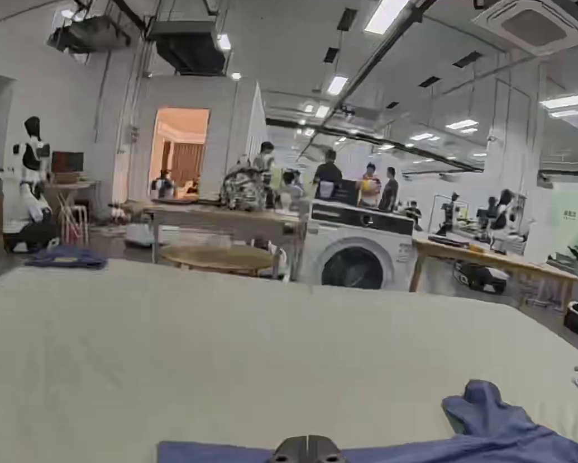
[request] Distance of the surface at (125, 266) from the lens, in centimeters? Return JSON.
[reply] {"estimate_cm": 102.6}
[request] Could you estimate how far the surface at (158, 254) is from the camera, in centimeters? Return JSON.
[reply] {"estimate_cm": 188.8}
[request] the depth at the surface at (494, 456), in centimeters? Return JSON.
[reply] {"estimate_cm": 32.8}
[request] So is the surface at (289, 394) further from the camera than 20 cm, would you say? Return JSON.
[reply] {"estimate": true}
